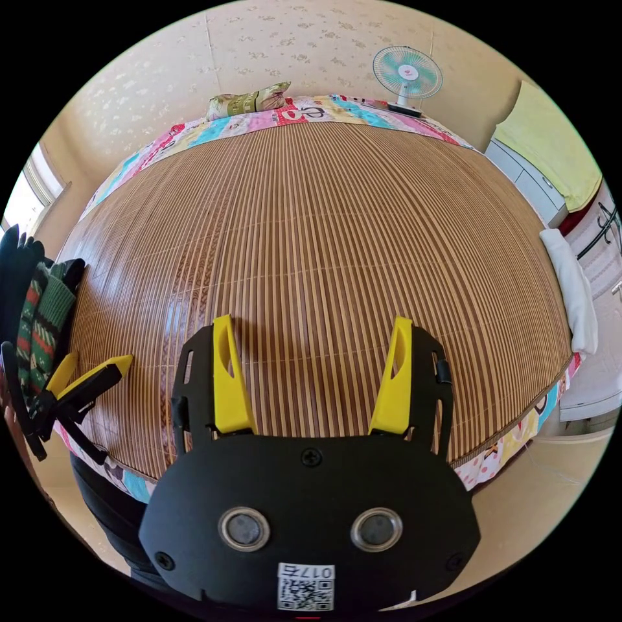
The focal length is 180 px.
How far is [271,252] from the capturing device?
197 millimetres

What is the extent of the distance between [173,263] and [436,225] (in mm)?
386

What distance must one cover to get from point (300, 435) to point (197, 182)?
0.481 meters

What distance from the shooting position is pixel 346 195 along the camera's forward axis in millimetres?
234

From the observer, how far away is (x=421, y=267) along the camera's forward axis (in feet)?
0.600

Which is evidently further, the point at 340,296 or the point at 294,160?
the point at 294,160

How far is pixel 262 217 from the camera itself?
0.727 feet

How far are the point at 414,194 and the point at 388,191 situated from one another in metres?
0.051

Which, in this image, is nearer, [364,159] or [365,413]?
[365,413]

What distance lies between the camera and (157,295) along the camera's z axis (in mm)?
189

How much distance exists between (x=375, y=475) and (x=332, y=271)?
172 millimetres

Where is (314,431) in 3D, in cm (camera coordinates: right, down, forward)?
(0.4, 9.5, 13.2)

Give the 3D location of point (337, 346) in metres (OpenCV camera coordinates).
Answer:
(0.024, 0.026, 0.157)

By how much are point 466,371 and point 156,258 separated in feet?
1.423

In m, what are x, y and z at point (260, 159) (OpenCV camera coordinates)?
(-0.107, -0.341, 0.296)

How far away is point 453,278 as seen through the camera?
181mm

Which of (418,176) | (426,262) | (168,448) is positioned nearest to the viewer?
(168,448)

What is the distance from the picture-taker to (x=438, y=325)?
159 millimetres

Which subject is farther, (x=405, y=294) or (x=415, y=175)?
(x=415, y=175)

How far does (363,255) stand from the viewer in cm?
19.1

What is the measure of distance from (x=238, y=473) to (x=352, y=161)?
43.8cm

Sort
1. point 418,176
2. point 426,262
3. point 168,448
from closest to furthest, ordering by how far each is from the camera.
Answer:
point 168,448 → point 426,262 → point 418,176

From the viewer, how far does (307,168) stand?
0.876ft
